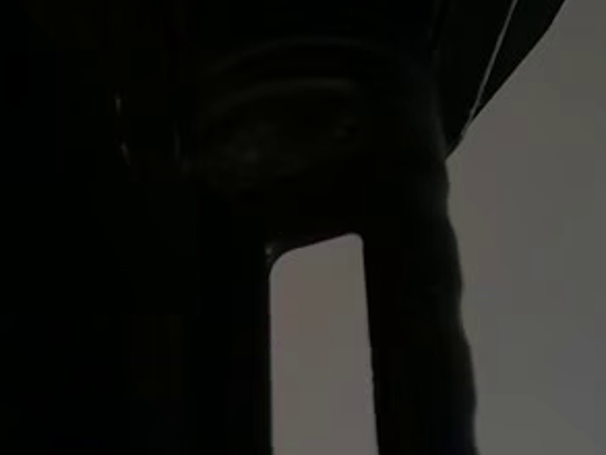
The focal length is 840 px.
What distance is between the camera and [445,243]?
6.9 centimetres

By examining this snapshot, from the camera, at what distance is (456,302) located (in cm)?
6.6

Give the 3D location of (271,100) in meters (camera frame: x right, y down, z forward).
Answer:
(-0.002, -0.009, 0.064)

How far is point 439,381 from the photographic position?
0.06m

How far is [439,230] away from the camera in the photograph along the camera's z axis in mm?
69

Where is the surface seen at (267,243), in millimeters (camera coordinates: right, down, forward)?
(-3, 1, 70)

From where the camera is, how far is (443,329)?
0.203ft

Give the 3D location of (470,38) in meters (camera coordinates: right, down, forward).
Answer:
(0.015, -0.017, 0.078)

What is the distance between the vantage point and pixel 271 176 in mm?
67

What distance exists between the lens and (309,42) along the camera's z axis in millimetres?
62

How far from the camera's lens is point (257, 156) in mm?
66

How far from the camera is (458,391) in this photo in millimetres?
63
